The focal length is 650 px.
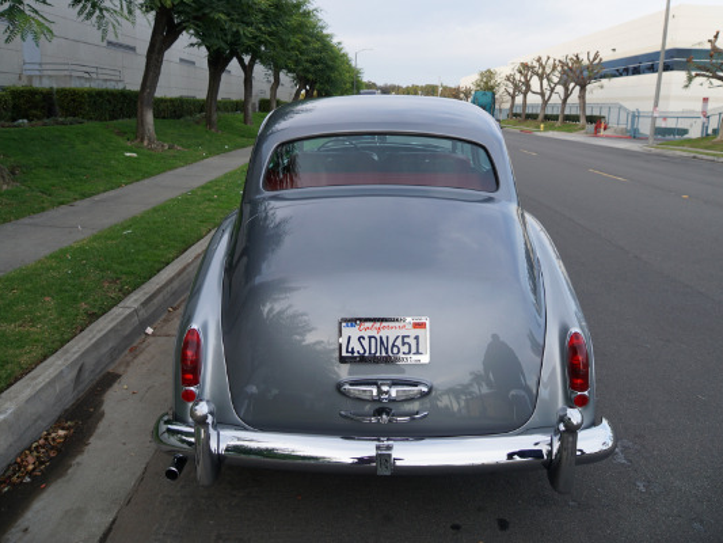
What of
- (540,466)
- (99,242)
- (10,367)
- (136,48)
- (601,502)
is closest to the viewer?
(540,466)

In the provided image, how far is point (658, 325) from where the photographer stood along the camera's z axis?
542 centimetres

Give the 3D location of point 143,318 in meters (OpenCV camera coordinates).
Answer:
(-1.77, 0.38, 5.26)

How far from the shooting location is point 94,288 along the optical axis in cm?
552

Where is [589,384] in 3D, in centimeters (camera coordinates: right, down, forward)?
(95, 47, 271)

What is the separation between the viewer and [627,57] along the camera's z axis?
63.8 meters

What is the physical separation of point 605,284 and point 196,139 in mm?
17285

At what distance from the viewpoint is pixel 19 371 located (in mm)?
3908

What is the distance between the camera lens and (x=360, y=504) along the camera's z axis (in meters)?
3.03

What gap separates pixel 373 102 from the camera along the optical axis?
423 centimetres

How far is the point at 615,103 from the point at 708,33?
891cm

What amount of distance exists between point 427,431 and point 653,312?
3.88 metres

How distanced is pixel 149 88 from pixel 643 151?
23556 mm

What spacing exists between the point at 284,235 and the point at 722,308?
15.1 feet

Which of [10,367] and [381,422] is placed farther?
[10,367]

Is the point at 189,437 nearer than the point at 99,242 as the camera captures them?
Yes

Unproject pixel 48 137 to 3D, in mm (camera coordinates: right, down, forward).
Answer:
(-7073, -3016, 14625)

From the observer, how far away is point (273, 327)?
2.64m

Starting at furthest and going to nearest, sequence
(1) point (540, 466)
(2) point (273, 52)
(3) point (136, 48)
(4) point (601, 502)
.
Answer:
(3) point (136, 48) → (2) point (273, 52) → (4) point (601, 502) → (1) point (540, 466)

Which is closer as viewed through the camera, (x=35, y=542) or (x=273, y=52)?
(x=35, y=542)

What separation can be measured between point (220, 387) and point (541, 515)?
156 centimetres

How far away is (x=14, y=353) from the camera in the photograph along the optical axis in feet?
13.5

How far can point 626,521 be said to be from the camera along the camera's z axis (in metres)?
2.89
